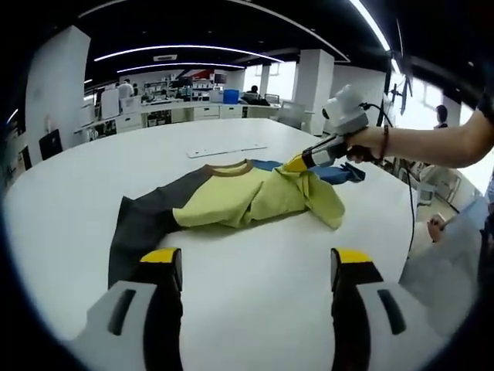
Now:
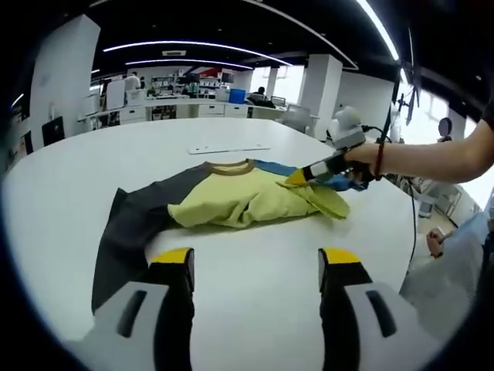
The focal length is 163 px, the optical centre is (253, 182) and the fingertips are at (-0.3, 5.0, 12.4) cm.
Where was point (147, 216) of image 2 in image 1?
[153, 220]
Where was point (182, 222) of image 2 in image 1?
[187, 224]
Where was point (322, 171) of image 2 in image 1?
[323, 160]
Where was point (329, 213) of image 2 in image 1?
[327, 208]
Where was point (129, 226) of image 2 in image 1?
[136, 231]
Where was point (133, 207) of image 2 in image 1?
[139, 213]
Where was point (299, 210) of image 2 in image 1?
[299, 206]
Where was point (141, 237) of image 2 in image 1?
[148, 241]
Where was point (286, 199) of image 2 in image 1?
[286, 196]
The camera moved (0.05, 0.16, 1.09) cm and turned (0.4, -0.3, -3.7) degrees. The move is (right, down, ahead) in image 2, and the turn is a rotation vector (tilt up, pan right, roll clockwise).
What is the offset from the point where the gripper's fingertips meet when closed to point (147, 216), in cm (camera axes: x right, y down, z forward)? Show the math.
Same point in image 1: (153, 220)
Lens distortion: too large to triangulate
Depth by eye ≈ 20.1 cm
Right of the camera ≈ -15.7 cm
Down from the camera ≈ 5.0 cm
From the fingertips = (right, down, depth) − fingertips = (-15.7, 5.0, 20.1) − (-0.3, 5.0, 12.4) = (-15.4, 0.0, 7.7) cm
Between the fingers? no
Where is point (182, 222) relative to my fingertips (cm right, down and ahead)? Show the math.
Same point in image 1: (187, 224)
Lens distortion: small
Corrected for the turn = (187, 224) rotated by (-0.4, 0.3, 3.7) degrees = (185, 221)
Parallax in x = 185 − 182 = 3 px, too small to triangulate
Depth by eye ≈ 20.9 cm
Right of the camera ≈ -10.0 cm
Down from the camera ≈ 5.6 cm
From the fingertips = (right, down, depth) − fingertips = (-10.0, 5.6, 20.9) − (-0.3, 5.0, 12.4) = (-9.7, 0.6, 8.5) cm
Between the fingers? no
